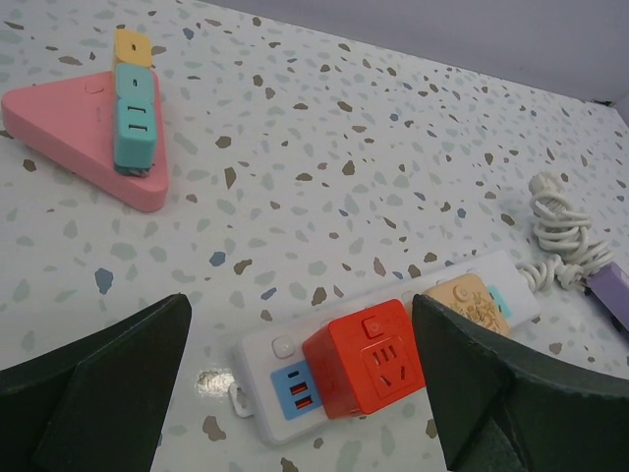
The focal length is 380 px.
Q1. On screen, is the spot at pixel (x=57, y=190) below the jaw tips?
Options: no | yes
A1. no

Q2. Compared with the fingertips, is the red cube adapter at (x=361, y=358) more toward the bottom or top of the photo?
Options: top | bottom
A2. bottom

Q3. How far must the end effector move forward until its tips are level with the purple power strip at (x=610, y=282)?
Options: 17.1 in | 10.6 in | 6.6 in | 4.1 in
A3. 6.6 in

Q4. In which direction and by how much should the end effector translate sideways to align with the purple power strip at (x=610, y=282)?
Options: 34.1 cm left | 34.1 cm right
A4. 34.1 cm right

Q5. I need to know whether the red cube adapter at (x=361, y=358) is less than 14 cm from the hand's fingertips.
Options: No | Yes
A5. Yes

